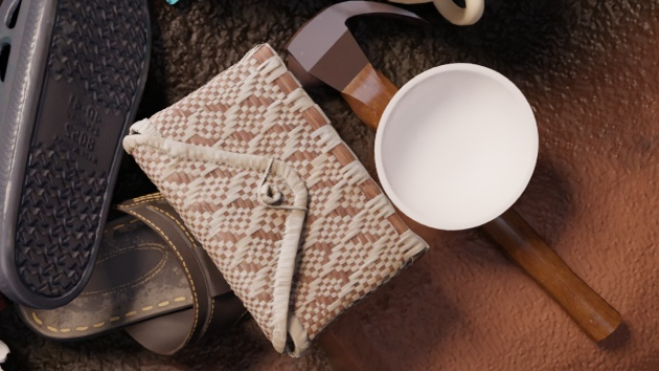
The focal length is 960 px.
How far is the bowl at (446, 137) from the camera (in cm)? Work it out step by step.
Opposite edges: (455, 63), (455, 231)
True span ≈ 11.5 cm
Span in pixels = 231 − 63 = 168 px
Distance = focal length × true span ÷ span in pixels = 960 × 11.5 ÷ 168 = 65.7 cm
